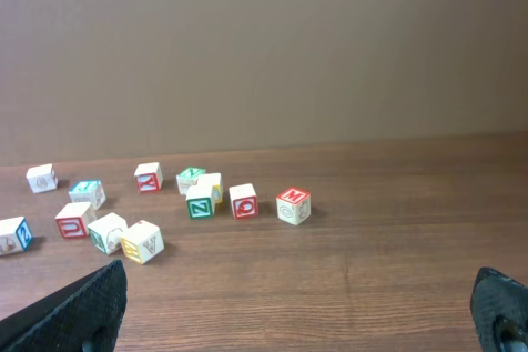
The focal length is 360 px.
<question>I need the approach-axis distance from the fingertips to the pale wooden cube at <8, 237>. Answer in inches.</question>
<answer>9.6 in</answer>
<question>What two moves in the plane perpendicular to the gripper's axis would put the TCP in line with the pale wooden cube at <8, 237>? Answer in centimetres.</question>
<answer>32.2 cm left / 17.7 cm down</answer>
